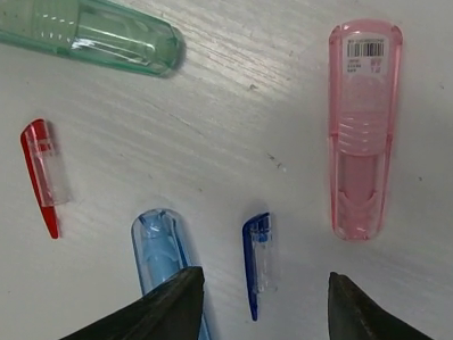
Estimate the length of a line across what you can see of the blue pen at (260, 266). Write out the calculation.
Actual size ≈ 1.3 cm
Edges: (245, 268), (273, 265)
Size in pixels = √((273 - 245)² + (268 - 265)²) = 28 px
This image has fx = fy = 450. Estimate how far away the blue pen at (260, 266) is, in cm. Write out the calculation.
Distance from the camera = focal length × actual size / size in pixels = 450 × 1.3 / 28 = 20.9 cm
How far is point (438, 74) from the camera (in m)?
0.17
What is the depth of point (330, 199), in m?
0.19
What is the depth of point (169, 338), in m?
0.11
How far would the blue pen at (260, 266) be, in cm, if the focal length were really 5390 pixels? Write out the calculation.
Distance from the camera = focal length × actual size / size in pixels = 5390 × 1.3 / 28 = 250.2 cm
